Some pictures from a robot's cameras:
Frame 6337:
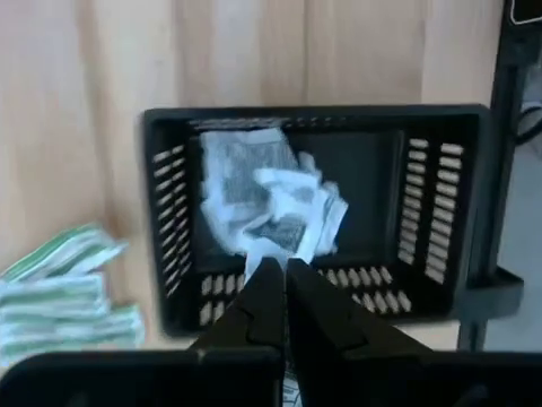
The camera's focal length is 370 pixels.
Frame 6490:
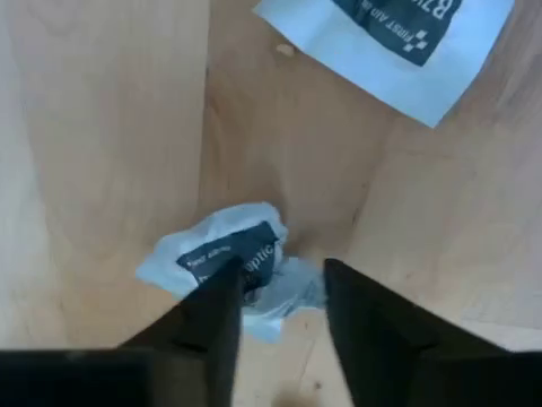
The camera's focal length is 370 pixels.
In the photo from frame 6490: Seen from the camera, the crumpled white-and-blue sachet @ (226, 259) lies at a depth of one hundred three millimetres.
